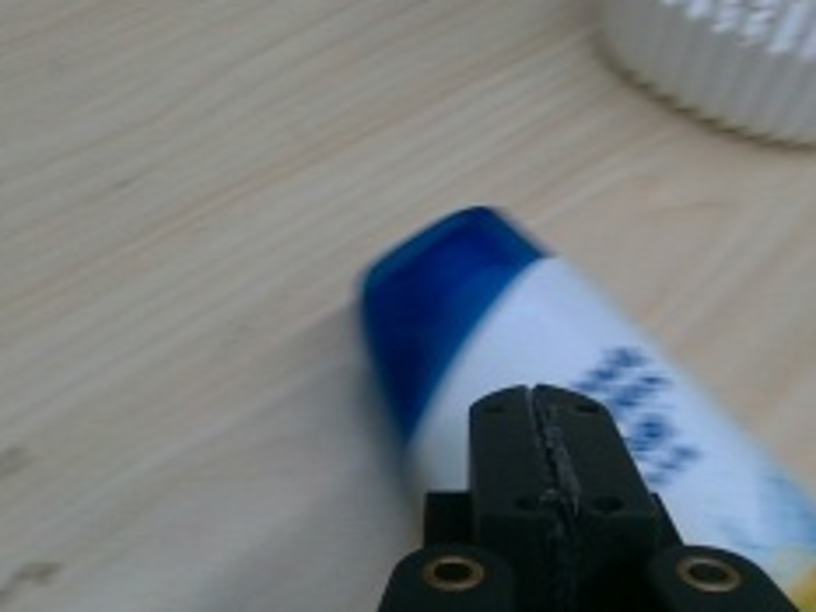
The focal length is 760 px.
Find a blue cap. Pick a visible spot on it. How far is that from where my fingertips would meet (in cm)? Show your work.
Where the fingertips would meet: pixel (530, 449), depth ≈ 11.4 cm
Blue cap: pixel (436, 285), depth ≈ 15.4 cm
Forward = object depth - fingertip depth = 15.4 - 11.4 = 4.0 cm
Right of the fingertips ≈ -1.6 cm
Down from the fingertips ≈ -3.1 cm
Straight-line distance = √(forward² + right² + down²) = √(4.0² + (-1.6)² + (-3.1)²) = 5.3 cm
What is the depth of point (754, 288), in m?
0.201
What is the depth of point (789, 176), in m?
0.223
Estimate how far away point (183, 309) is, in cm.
18.4
